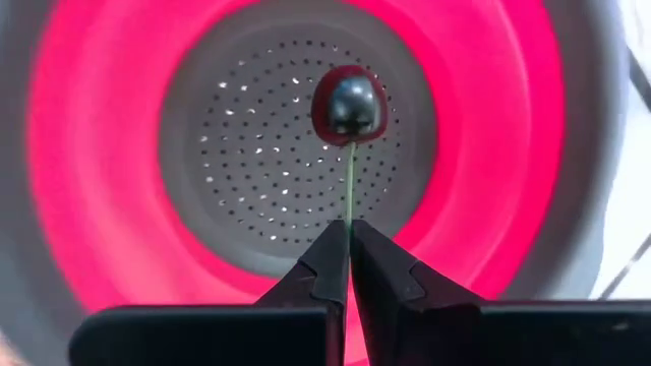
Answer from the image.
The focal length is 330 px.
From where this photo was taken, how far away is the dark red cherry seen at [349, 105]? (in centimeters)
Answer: Looks like 10.2 centimeters.
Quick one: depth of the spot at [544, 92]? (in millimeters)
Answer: 130 millimeters, roughly.
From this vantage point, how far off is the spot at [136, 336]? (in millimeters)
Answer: I'd say 35 millimeters.
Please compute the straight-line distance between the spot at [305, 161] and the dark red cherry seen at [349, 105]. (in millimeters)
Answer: My estimate is 71 millimeters.
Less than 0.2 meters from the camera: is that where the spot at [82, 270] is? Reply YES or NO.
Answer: YES.
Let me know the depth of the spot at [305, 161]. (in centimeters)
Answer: Roughly 17.0 centimeters from the viewpoint.
